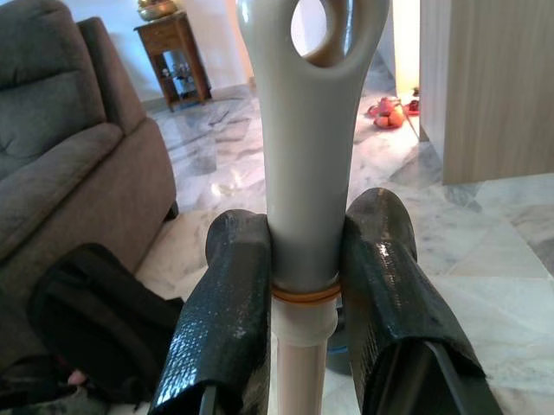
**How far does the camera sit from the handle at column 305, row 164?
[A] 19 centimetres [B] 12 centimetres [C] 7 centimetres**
[C] 7 centimetres

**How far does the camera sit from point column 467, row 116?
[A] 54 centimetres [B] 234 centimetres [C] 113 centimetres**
[C] 113 centimetres

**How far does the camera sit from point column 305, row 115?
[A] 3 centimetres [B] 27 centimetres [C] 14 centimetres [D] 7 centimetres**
[D] 7 centimetres

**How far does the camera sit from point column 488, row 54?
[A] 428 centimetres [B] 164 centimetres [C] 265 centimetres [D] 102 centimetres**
[D] 102 centimetres

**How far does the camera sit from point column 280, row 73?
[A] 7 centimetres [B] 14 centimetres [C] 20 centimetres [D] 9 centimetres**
[A] 7 centimetres

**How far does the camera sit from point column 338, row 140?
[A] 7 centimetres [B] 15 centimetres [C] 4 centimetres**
[A] 7 centimetres

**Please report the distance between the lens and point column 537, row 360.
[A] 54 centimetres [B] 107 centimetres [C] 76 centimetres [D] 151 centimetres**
[C] 76 centimetres

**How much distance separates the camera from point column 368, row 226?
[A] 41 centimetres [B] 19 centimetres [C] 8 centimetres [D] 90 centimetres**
[C] 8 centimetres

